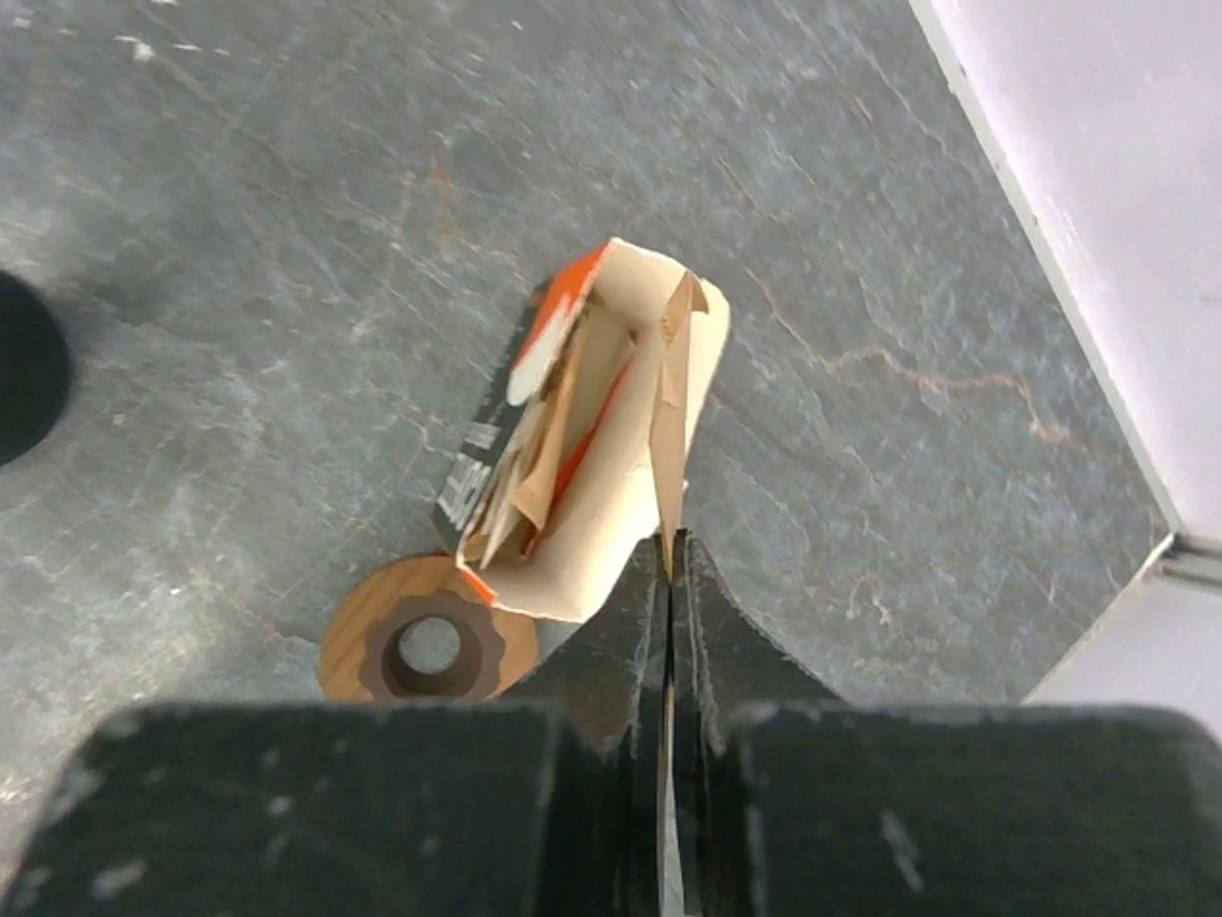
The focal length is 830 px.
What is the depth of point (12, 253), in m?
0.341
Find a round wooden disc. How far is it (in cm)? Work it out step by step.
Position in the image: (413, 591)
Edge pixels: (326, 628), (532, 625)
Span in pixels = √((532 − 326)² + (628 − 625)²) = 206 px
Real span ≈ 9.4 cm
Distance from the camera = focal length × real span ÷ span in pixels = 830 × 9.4 ÷ 206 = 37.9 cm
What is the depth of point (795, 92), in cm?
46.7
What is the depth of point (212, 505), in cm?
37.6
